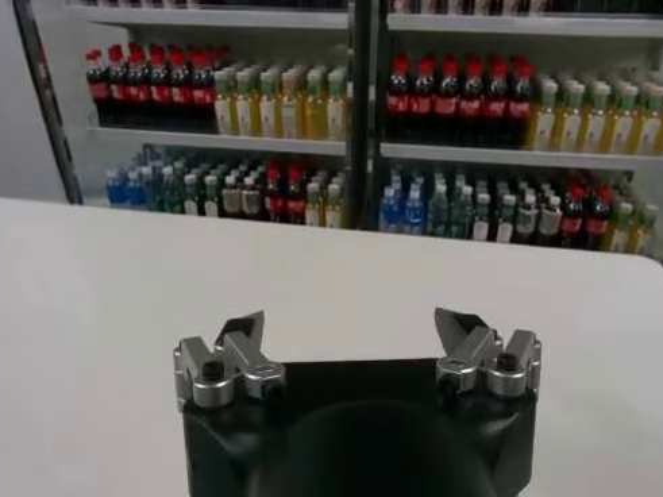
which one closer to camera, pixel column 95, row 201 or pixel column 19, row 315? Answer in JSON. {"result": "pixel column 19, row 315"}
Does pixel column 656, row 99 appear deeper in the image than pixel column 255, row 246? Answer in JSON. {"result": true}
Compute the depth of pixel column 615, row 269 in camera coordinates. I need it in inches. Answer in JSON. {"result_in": 21.3}
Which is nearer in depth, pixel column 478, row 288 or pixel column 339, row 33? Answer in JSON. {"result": "pixel column 478, row 288"}
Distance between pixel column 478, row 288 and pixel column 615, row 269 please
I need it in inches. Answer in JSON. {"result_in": 7.5}
